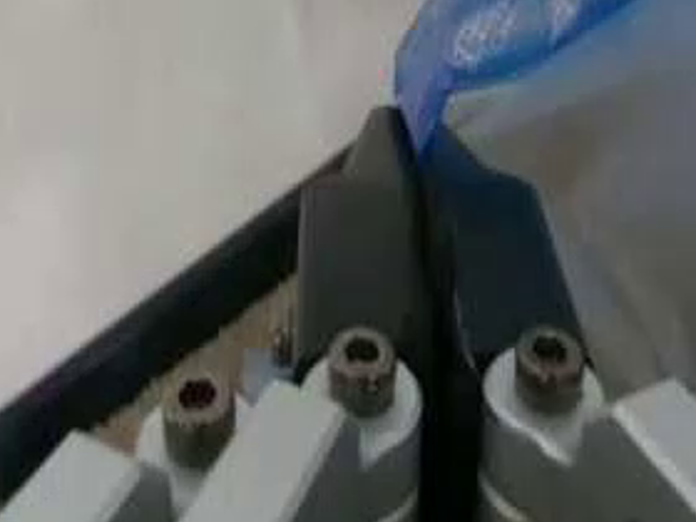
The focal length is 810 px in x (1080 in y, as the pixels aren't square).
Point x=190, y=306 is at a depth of 49.5 centimetres.
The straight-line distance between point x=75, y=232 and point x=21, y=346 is 6.1 centimetres.
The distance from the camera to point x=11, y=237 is 39.8 centimetres.
